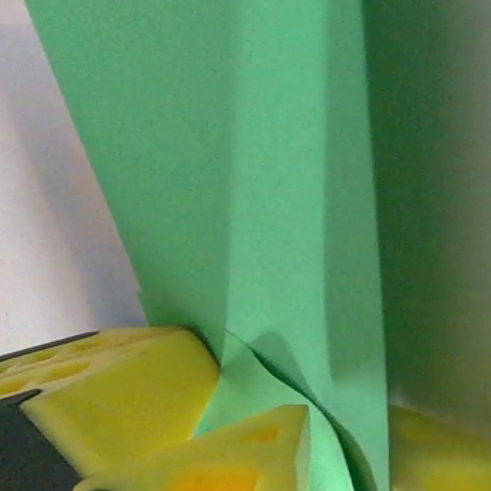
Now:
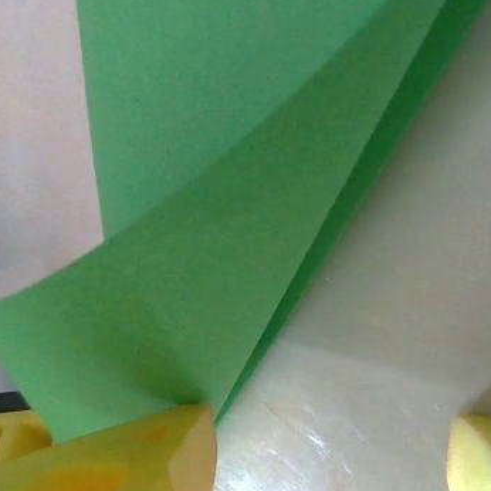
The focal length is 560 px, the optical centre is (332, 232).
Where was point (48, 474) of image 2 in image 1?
on the gripper
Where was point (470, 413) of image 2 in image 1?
moved
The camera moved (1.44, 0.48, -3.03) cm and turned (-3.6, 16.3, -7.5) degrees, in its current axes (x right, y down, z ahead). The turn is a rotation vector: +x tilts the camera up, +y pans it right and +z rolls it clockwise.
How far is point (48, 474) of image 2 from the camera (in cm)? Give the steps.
Same point in image 1: it moves with the camera, so can't triangulate
Depth ≈ 6.9 cm
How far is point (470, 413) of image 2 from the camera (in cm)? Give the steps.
Same point in image 1: it moved, so can't triangulate
Depth ≈ 8.8 cm
